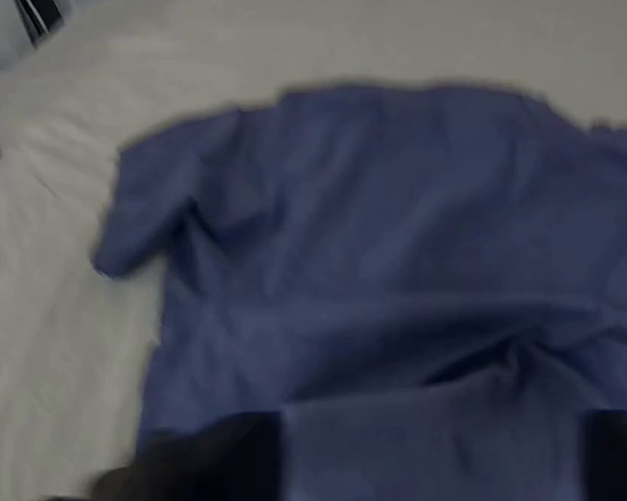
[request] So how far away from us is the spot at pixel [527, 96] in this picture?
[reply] 0.290 m
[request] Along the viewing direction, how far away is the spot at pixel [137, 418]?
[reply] 0.210 m
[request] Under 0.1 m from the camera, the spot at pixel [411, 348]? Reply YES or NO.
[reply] NO
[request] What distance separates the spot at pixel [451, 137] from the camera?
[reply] 0.277 m
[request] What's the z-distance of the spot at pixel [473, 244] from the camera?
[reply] 0.228 m
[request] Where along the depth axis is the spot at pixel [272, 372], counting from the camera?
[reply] 0.205 m
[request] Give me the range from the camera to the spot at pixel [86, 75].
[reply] 0.447 m
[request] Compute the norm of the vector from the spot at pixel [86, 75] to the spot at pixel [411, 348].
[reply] 0.480 m
